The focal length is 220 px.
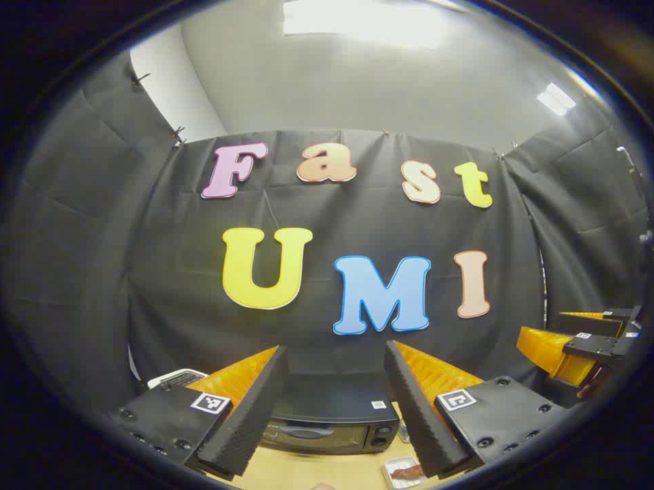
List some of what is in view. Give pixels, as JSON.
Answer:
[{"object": "food tray", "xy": [405, 471]}, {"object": "black electric oven", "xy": [331, 421]}]

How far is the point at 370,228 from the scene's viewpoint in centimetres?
85.0

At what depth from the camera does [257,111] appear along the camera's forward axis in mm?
2149

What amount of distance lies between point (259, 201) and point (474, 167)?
1152 millimetres

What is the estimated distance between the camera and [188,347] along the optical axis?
0.679m

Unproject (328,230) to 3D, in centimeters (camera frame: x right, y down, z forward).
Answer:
(0.4, -6.5, 84.6)

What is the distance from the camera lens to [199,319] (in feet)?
2.327

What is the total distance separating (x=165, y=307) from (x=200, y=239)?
38.2cm

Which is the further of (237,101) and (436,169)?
(237,101)

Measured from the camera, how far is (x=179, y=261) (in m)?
0.784

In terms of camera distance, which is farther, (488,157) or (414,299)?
(488,157)

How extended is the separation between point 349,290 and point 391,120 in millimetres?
2412

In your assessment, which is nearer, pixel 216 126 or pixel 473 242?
pixel 473 242

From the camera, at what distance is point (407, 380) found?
84mm

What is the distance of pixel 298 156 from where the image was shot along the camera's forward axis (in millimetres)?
957

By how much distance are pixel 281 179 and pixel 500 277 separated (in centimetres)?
114.0

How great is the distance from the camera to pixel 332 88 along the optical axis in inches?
70.50

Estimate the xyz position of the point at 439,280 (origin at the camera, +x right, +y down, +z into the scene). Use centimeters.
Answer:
(45.0, 15.7, 77.9)
